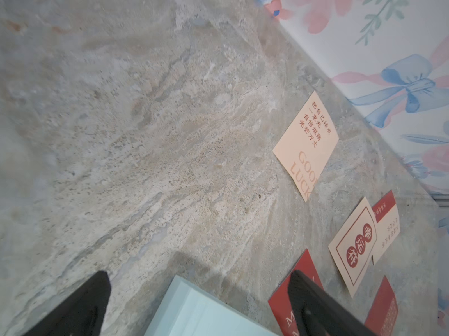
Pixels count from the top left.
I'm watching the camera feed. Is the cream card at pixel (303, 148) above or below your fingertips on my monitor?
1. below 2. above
2.
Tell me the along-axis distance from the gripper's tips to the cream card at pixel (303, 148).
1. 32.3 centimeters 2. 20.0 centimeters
2.
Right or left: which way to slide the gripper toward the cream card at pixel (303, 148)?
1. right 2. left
1.
